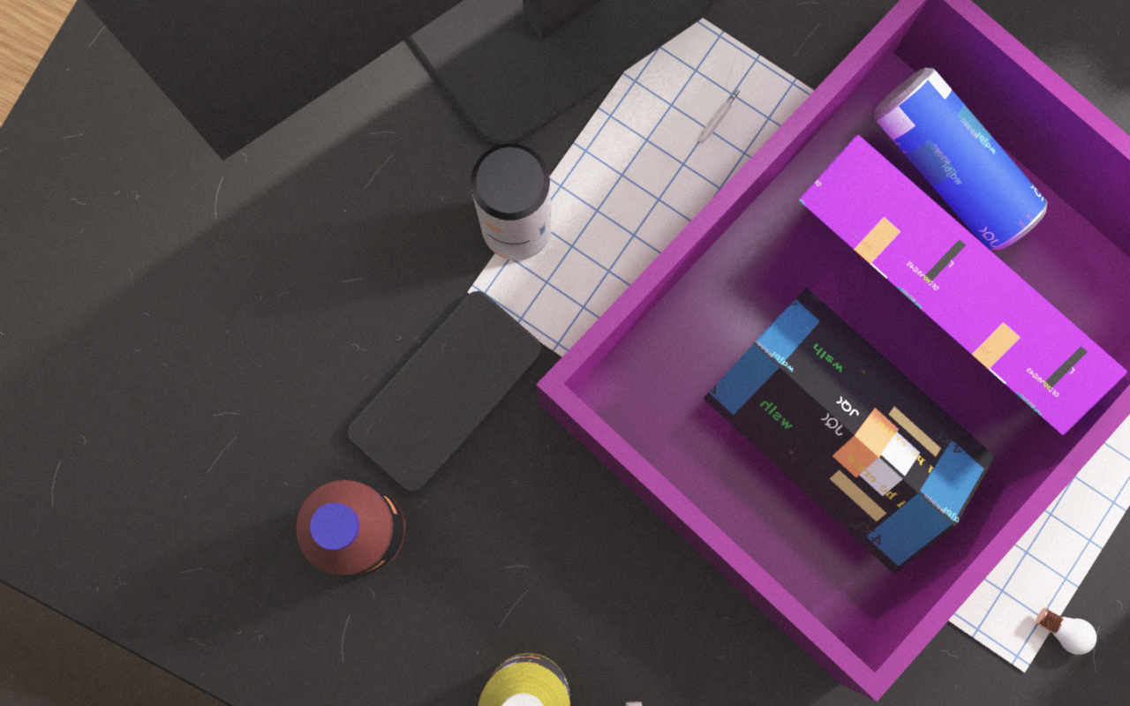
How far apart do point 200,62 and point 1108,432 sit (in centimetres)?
62.2

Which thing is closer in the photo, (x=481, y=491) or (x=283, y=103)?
(x=283, y=103)

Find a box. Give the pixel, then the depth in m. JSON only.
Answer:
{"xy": [962, 285], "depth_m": 0.882}

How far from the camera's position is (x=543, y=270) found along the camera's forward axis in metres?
1.043

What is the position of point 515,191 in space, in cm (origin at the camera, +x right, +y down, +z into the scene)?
(-3.3, -10.7, 91.4)

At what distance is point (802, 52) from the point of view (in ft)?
3.514

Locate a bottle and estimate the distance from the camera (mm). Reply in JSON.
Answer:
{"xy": [350, 528], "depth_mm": 888}

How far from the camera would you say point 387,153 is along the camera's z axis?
105.9cm

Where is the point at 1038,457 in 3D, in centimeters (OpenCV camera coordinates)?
(33.3, 7.4, 96.8)

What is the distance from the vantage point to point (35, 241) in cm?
104.9

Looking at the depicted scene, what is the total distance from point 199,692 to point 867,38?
888 mm

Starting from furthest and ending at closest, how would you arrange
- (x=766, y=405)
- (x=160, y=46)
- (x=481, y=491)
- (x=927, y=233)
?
(x=481, y=491) → (x=766, y=405) → (x=927, y=233) → (x=160, y=46)

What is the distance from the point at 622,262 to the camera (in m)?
1.044

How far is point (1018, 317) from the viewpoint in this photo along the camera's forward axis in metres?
0.876

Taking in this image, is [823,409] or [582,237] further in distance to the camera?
[582,237]

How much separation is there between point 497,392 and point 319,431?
0.450 feet

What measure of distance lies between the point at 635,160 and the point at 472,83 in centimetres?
13.8

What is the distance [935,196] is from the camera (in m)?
1.051

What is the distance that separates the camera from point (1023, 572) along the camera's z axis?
3.314ft
